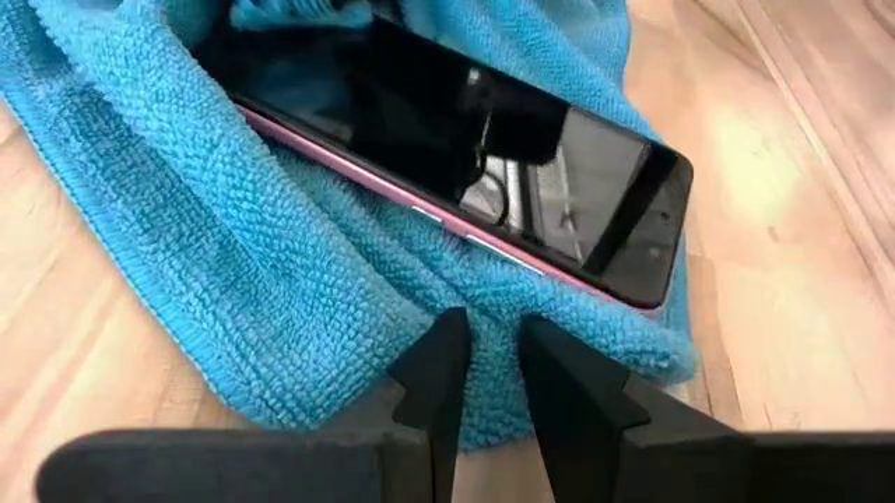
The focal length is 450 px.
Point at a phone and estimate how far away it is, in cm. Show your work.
Location: (536, 179)
Endpoints: (212, 33), (677, 244)
Size in the image = √((677 − 212)² + (244 − 33)²) = 511 px
Real size ≈ 15.4 cm
Depth = focal length × real size ÷ size in the image = 450 × 15.4 ÷ 511 = 13.6 cm
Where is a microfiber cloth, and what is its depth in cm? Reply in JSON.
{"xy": [294, 277], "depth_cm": 10.0}
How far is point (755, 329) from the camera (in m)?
0.122
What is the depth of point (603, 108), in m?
0.155
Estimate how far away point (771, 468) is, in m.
0.035
